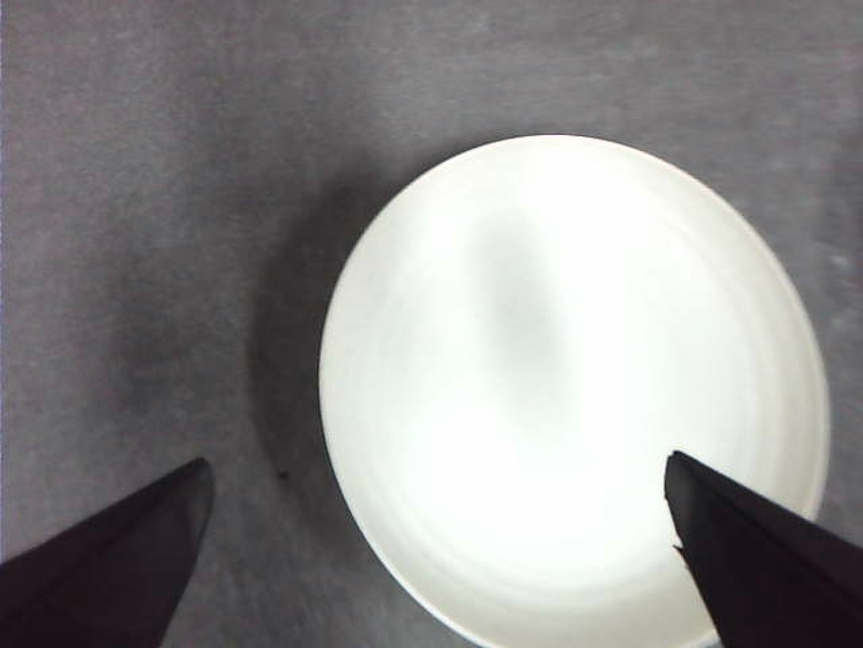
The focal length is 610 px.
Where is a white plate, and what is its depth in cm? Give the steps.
Pixel: (573, 392)
Opposite edges: (320, 391), (827, 391)
Size in the image = 827 - 320 = 507 px
Real size ~ 20.6 cm
Depth = focal length * real size / size in the image = 610 * 20.6 / 507 = 24.8 cm
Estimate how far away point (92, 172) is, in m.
0.247
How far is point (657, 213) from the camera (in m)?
0.272
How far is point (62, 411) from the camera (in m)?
0.226
